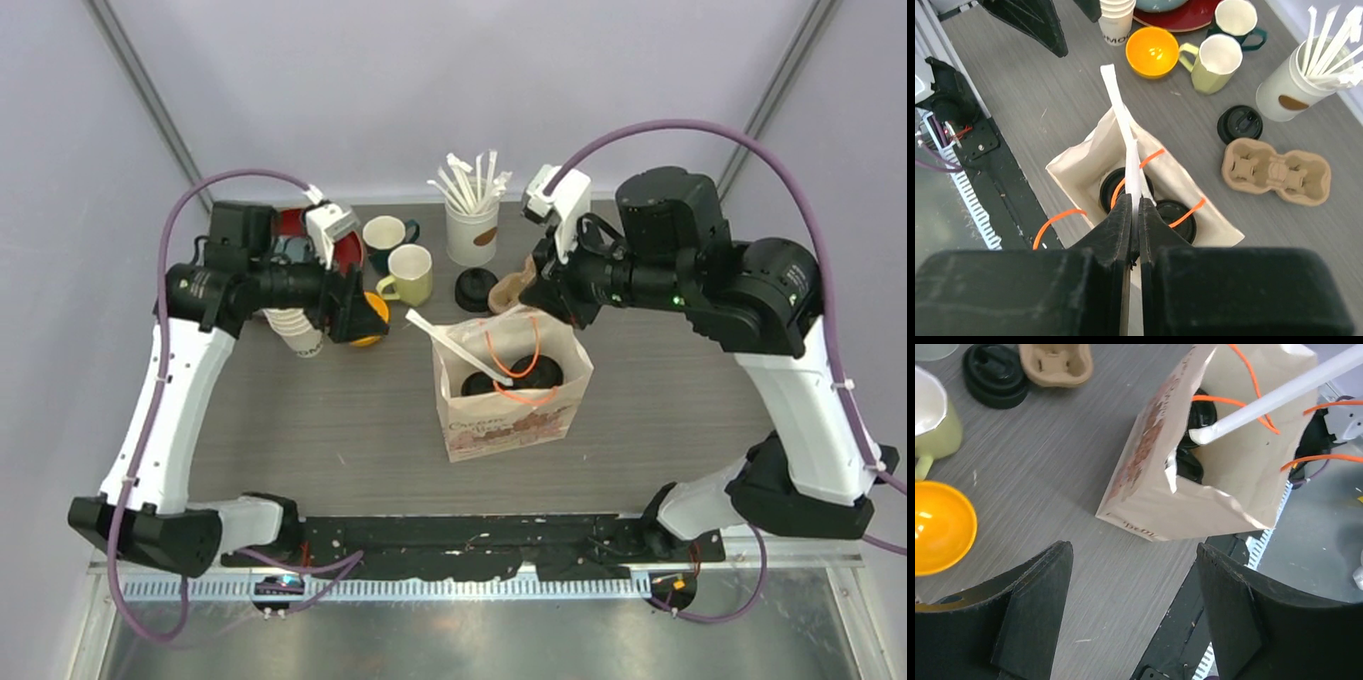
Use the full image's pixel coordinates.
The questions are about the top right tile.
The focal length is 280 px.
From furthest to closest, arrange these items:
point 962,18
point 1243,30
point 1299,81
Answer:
point 962,18 → point 1243,30 → point 1299,81

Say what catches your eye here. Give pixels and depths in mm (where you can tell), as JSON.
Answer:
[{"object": "white wrapped straw", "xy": [1134, 168]}, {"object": "cardboard cup carrier", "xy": [1275, 170], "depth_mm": 534}, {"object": "lids", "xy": [1108, 189], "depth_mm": 427}]

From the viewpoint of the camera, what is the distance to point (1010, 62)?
0.615m

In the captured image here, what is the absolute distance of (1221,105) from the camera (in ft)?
2.020

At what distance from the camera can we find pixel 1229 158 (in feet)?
1.762

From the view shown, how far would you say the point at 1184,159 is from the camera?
59.0 centimetres

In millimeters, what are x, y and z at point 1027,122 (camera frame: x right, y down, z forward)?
(-244, -99, 592)

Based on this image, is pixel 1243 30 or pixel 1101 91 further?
pixel 1101 91

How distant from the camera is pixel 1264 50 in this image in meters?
0.646

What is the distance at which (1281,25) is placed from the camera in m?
0.660

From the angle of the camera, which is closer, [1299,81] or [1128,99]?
[1299,81]

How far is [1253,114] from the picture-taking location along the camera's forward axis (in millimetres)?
565

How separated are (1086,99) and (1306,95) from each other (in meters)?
0.435

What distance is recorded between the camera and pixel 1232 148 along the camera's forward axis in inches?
21.43

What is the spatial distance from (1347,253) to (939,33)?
101.6cm

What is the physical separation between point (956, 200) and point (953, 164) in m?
0.076

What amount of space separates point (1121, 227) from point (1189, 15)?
2.238 feet

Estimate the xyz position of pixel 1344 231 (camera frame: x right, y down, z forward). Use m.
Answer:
(0.433, 0.136, 0.574)
